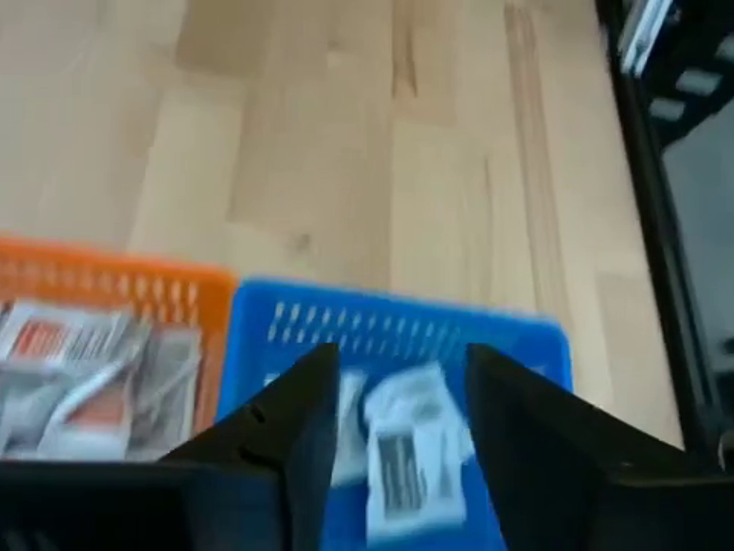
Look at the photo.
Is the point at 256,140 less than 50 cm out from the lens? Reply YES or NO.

YES.

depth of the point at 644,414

29.7 cm.

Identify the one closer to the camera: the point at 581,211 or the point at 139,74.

The point at 139,74.

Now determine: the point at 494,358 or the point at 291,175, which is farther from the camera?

The point at 291,175.

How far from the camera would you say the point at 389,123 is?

31.3 cm.

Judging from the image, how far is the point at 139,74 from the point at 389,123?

14.9 cm.

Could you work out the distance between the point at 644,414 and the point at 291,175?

24.9 cm.

